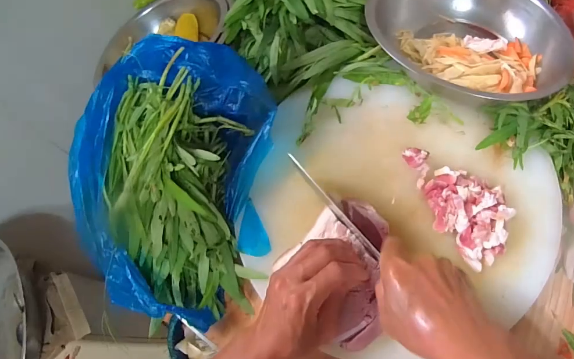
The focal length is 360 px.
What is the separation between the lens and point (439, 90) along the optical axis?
1.416 feet

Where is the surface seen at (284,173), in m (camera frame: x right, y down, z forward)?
(-0.003, -0.008, 0.471)

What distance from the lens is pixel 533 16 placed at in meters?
0.415

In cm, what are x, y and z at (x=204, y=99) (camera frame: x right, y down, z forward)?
(-11.5, -10.8, 47.2)

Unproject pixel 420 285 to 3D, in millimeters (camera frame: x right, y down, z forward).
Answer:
(105, 85, 264)

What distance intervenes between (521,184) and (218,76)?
1.379 ft

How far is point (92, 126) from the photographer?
438 mm

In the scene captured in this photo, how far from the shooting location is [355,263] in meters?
0.345

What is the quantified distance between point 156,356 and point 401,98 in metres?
1.052

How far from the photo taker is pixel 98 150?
442mm

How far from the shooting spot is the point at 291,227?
44.9cm

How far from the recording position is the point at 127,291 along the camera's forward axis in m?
0.404

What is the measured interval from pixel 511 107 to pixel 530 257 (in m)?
0.195

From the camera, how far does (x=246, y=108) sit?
18.67 inches

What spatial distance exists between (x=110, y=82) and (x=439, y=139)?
45.2cm

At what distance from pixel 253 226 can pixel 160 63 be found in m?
0.264

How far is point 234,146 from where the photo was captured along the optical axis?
498mm
